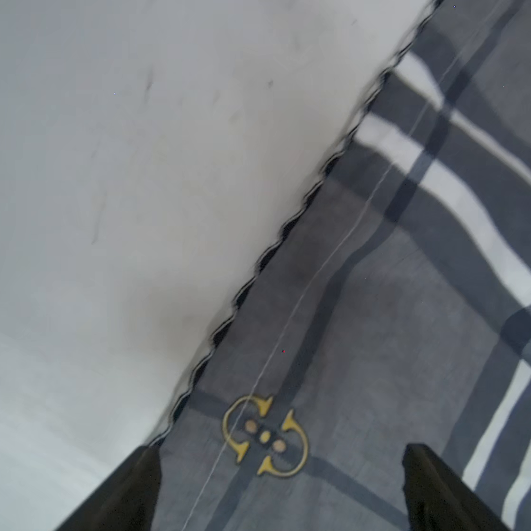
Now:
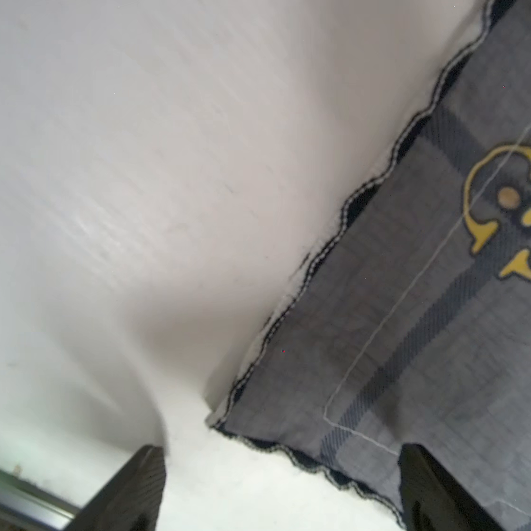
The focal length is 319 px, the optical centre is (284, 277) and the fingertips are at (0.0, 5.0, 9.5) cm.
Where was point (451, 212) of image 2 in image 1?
[217, 442]
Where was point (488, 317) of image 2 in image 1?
[257, 502]
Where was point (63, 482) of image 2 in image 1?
out of view
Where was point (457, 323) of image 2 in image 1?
[240, 510]
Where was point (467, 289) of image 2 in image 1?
[241, 485]
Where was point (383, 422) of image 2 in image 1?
out of view
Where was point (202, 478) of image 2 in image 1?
out of view
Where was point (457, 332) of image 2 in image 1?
[241, 516]
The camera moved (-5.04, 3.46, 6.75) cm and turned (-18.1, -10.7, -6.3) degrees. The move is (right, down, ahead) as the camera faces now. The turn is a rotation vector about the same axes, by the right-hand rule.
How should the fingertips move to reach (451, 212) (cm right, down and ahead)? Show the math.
Same point in image 1: (217, 442)
Lens distortion: small
Without the rotation = (217, 442) rotated by (18.1, 10.7, 6.3) degrees = (271, 323)
Disparity in x = 271 − 451 = -180 px
Pixels from centre = 271 − 284 = -13 px
Depth = (focal length × move right − pixels from centre × move ahead) / disparity = (319 × (-5.04) − (-13) × 6.75) / (-180) = (-1607.76 − (-87.75)) / (-180) = -1520.01 / (-180) = 8.4 cm
Right of the camera = (x − centre x) × depth / focal length = (451 − 284) × 8.4 / 319 = 4.4 cm
Down from the camera = (y − centre y) × depth / focal length = (212 − 277) × 8.4 / 319 = -1.7 cm
Offset = (right, down, depth) − fingertips = (4.4, -1.7, 8.4) − (0.0, 5.0, 9.5) = (4.4, -6.7, -1.1) cm
If I closed now, would that point be between the fingertips? no
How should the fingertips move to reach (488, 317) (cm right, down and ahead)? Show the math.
Same point in image 1: (257, 502)
Lens distortion: small
Without the rotation = (257, 502) rotated by (18.1, 10.7, 6.3) degrees = (301, 374)
Disparity in x = 301 − 488 = -187 px
Pixels from centre = 301 − 284 = 17 px
Depth = (focal length × move right − pixels from centre × move ahead) / disparity = (319 × (-5.04) − 17 × 6.75) / (-187) = (-1607.76 − 114.75) / (-187) = -1722.51 / (-187) = 9.2 cm
Right of the camera = (x − centre x) × depth / focal length = (488 − 284) × 9.2 / 319 = 5.9 cm
Down from the camera = (y − centre y) × depth / focal length = (317 − 277) × 9.2 / 319 = 1.2 cm
Offset = (right, down, depth) − fingertips = (5.9, 1.2, 9.2) − (0.0, 5.0, 9.5) = (5.9, -3.8, -0.3) cm
If I closed now, would that point be between the fingertips? no
